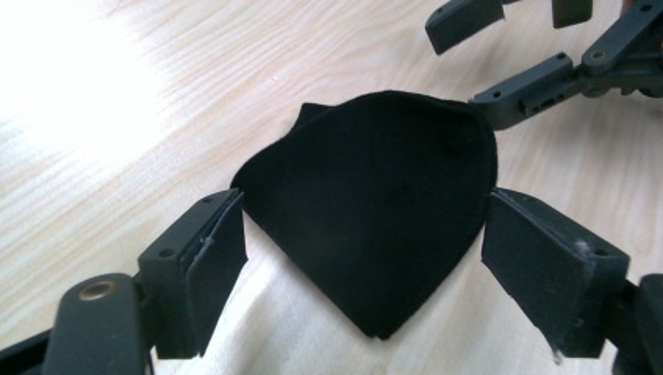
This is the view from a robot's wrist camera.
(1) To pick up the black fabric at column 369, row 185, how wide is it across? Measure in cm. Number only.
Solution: 9.6
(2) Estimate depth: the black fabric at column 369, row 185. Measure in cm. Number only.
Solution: 14.8
